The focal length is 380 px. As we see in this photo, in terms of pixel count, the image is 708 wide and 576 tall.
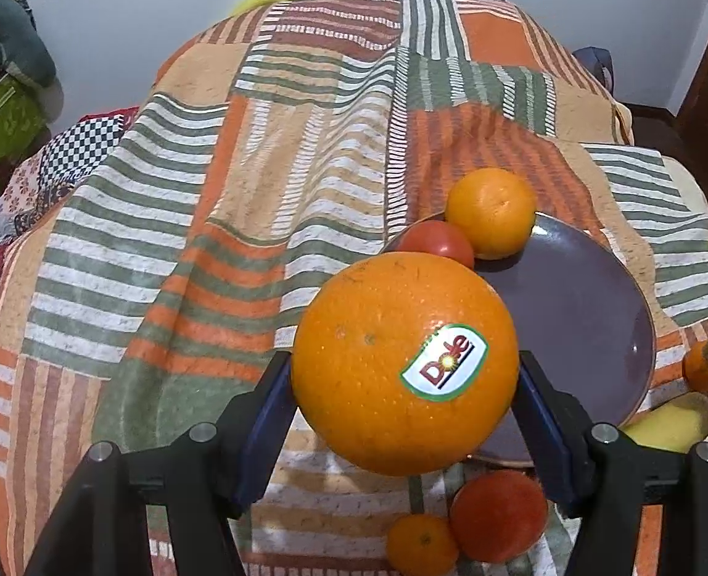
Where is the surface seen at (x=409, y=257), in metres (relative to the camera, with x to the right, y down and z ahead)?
(0.015, -0.009, 0.104)

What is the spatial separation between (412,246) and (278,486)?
0.501ft

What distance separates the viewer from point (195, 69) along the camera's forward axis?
14.44 inches

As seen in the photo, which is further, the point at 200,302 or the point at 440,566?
the point at 200,302

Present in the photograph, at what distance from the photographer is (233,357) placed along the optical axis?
8.87 inches

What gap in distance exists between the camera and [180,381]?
0.680 ft

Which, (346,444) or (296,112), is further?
(296,112)

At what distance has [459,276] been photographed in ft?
0.32

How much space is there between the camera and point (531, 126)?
38.0 centimetres

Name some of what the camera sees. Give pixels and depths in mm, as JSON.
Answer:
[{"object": "purple plate", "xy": [590, 318], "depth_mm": 216}]

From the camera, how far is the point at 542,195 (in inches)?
11.33

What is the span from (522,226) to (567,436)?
7.37 inches

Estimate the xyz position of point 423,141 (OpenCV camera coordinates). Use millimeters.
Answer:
(62, -134, 326)

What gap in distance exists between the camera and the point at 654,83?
130.0 cm

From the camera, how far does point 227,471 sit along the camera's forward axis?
72mm

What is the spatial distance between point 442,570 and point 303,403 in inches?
4.48

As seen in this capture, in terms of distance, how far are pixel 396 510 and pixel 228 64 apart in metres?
0.46

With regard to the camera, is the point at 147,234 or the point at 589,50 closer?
the point at 147,234
